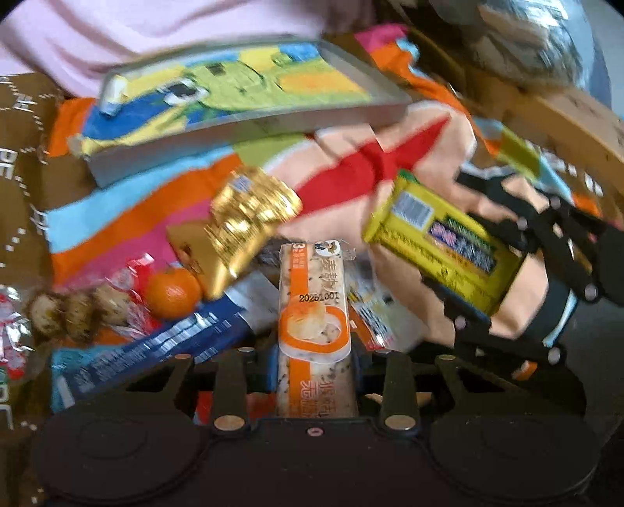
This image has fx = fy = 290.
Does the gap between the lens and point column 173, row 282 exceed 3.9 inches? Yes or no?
yes
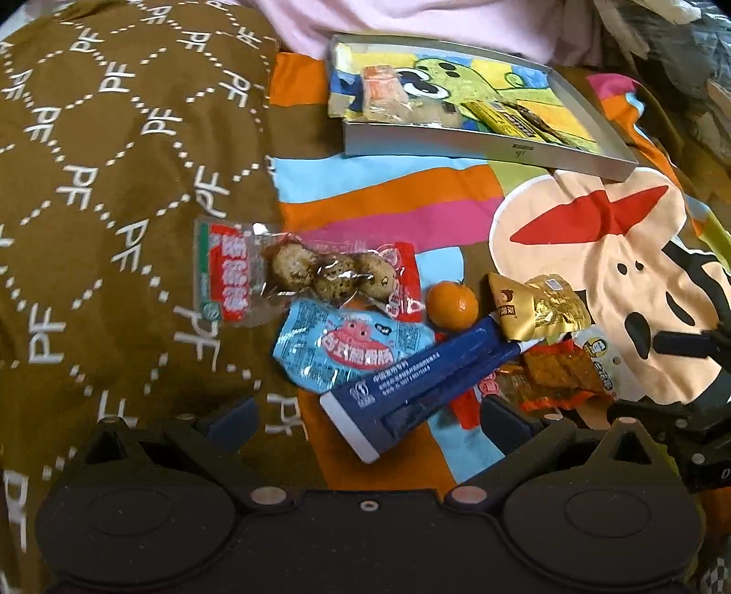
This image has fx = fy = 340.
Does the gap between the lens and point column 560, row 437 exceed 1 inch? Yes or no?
yes
